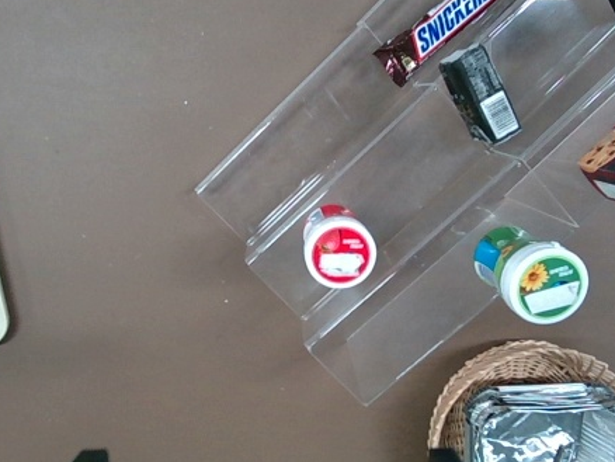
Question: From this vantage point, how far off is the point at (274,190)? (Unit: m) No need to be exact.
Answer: Around 0.58 m.

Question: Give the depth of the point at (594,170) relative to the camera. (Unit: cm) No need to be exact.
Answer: Around 44 cm.

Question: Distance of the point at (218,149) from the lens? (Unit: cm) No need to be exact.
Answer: Around 57 cm.

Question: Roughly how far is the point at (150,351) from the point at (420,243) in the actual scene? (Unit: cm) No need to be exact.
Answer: Around 32 cm.

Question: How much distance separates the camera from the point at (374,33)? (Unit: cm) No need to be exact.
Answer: Around 54 cm.

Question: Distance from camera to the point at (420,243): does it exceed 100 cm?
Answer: No.

